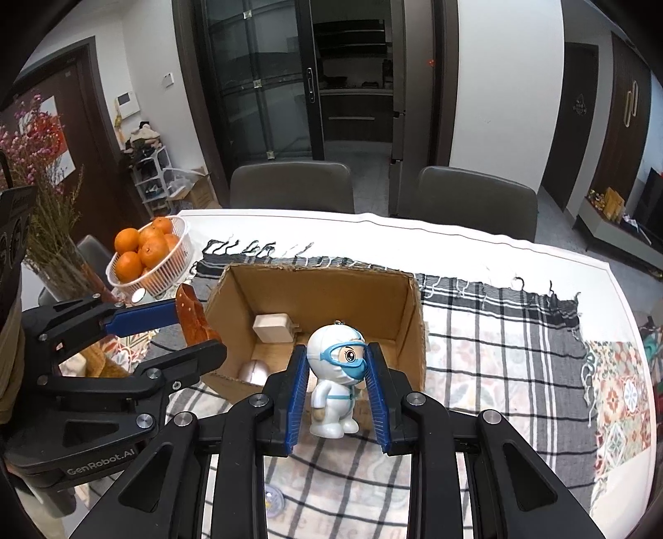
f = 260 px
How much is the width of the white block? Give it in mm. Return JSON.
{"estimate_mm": 63}
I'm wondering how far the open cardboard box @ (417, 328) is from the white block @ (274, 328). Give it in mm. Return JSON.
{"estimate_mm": 205}
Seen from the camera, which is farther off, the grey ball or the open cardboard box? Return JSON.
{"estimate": "grey ball"}
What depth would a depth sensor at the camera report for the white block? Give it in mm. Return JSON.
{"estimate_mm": 357}
